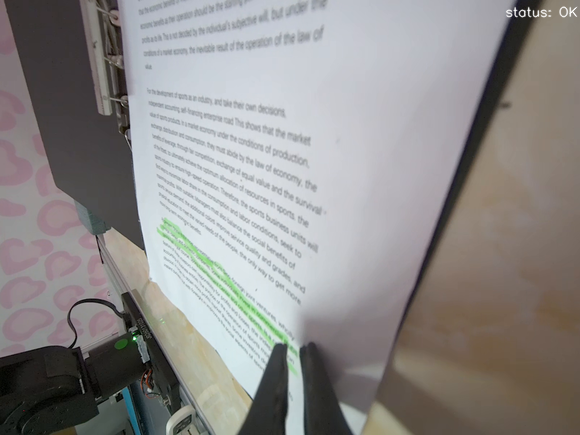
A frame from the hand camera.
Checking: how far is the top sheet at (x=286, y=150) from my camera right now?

Somewhere near 81 mm.

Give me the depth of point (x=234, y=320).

Point (x=234, y=320) sits about 143 mm away.

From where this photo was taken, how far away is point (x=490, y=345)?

58 mm, roughly.

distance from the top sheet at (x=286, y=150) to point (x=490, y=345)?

Roughly 74 mm.

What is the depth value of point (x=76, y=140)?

Approximately 263 mm.

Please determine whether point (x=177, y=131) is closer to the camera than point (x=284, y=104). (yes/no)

No.

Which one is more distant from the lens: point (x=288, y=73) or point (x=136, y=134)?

Point (x=136, y=134), it's more distant.

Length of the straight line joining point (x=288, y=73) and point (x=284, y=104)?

Around 8 mm, point to point.

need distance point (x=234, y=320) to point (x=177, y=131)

Approximately 106 mm.

